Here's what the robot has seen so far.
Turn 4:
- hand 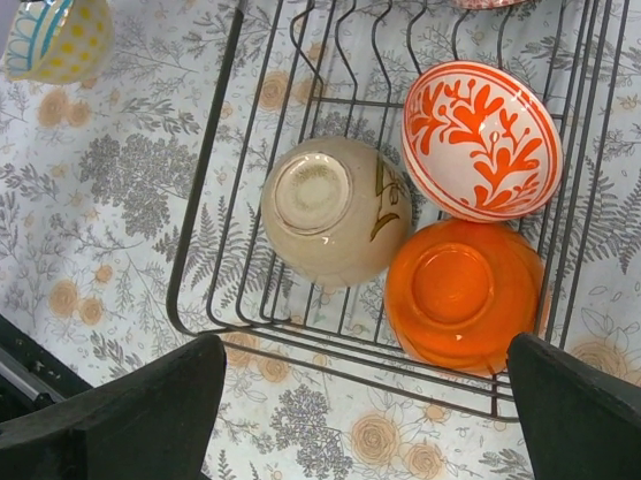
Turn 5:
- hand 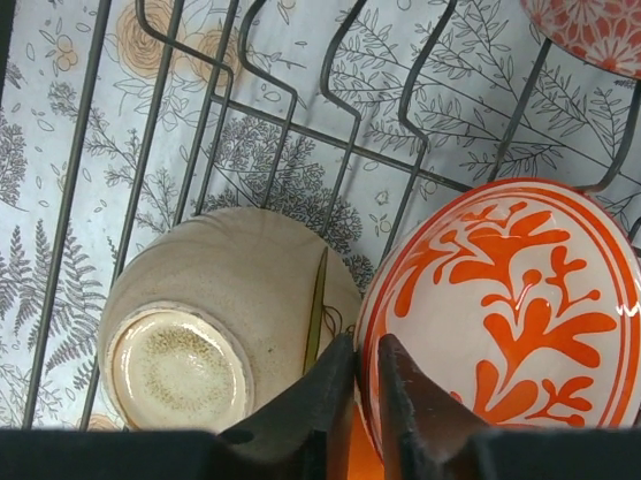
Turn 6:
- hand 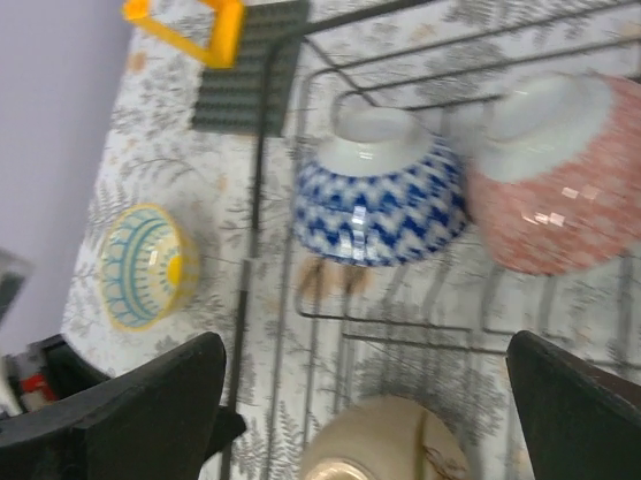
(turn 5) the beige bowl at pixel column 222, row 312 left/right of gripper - Left
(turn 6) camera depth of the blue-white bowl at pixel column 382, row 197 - 0.262 m
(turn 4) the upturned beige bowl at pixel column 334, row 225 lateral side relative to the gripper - Left
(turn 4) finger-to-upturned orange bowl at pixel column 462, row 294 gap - 0.172 m
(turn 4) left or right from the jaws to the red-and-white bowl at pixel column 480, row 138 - Right
